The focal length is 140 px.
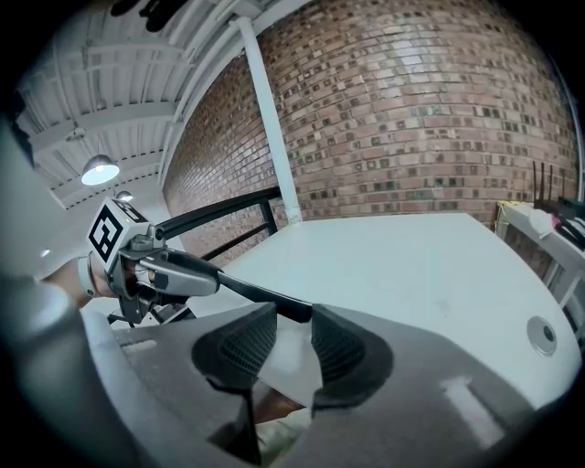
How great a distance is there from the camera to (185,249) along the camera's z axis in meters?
4.067

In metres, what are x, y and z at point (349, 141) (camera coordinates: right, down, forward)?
(0.304, -0.510, 0.640)

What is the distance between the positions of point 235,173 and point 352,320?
1.447m

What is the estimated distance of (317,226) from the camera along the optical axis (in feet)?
1.895

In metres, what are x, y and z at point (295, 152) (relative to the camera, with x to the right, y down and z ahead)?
(0.013, -0.544, 0.832)

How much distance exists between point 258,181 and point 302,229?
75.9 centimetres

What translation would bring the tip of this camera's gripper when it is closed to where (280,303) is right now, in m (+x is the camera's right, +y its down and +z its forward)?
(-0.006, 0.011, 0.015)

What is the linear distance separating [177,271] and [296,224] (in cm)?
57.2

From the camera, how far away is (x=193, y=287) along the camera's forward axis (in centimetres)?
13.8

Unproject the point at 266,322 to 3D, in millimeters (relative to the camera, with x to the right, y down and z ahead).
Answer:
(-21, 68, 96)

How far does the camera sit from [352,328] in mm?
65

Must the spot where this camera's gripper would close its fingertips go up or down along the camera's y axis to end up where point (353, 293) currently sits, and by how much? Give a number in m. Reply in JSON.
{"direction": "down", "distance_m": 0.047}

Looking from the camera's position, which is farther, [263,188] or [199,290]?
[263,188]

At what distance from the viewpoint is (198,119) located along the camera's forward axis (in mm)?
1215

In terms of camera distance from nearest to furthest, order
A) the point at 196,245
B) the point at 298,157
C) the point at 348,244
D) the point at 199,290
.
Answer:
the point at 199,290
the point at 348,244
the point at 298,157
the point at 196,245

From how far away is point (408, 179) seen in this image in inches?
22.06

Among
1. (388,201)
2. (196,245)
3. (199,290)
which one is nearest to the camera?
(199,290)

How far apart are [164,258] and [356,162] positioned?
33.72 inches

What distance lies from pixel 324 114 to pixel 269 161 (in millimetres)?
511

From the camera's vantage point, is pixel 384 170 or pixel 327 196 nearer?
pixel 384 170

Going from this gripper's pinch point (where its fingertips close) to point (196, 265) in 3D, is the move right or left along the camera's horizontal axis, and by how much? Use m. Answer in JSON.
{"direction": "left", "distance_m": 0.151}

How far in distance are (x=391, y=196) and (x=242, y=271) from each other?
787 millimetres

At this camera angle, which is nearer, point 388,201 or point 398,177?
point 398,177

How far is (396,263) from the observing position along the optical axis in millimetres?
244

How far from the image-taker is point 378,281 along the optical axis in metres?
0.220

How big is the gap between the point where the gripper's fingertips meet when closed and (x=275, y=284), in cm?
19.2

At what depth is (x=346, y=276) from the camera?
25.7 cm
